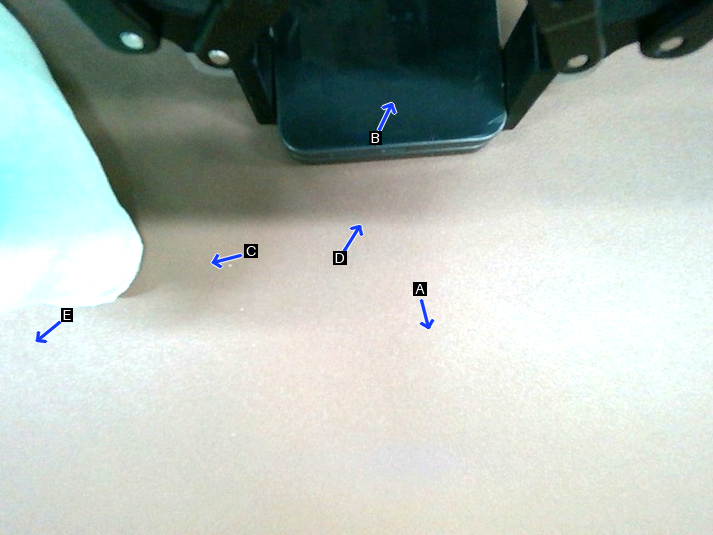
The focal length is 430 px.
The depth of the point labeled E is 16 cm.
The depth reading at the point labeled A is 16 cm.
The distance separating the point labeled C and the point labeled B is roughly 8 cm.
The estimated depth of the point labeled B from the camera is 13 cm.
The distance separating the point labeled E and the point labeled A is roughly 15 cm.
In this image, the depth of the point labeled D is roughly 16 cm.
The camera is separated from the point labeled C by 16 cm.
